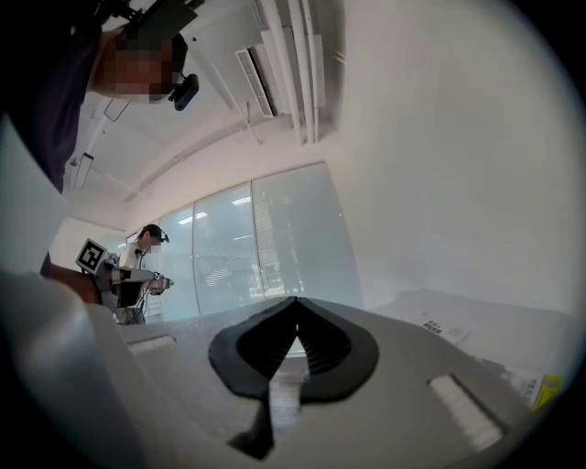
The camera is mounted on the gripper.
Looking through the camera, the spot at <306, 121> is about 139.9 cm away.
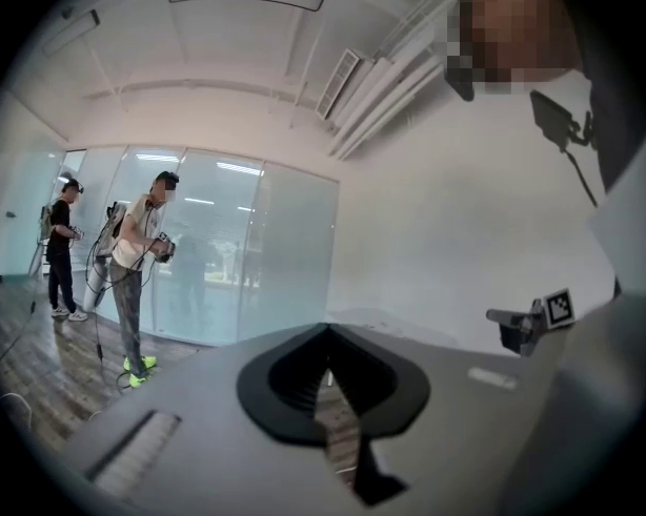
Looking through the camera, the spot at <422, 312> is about 102.6 cm away.
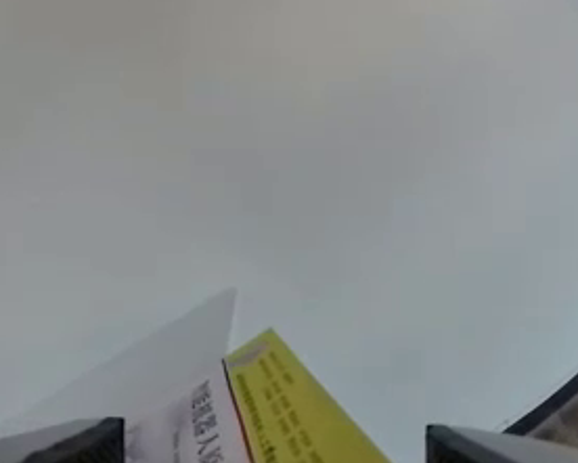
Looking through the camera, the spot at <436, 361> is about 54.9 cm away.
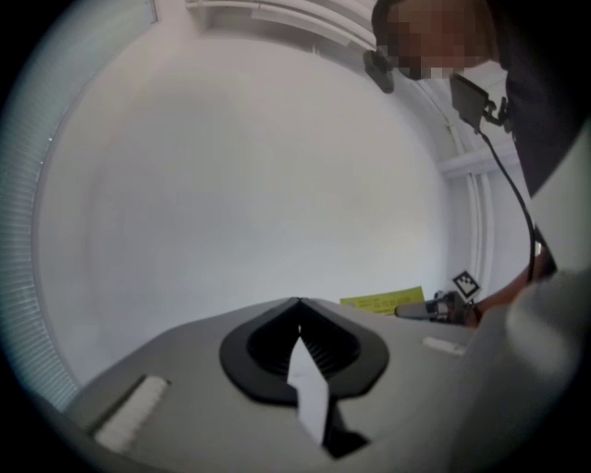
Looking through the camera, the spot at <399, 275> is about 74.4 cm away.
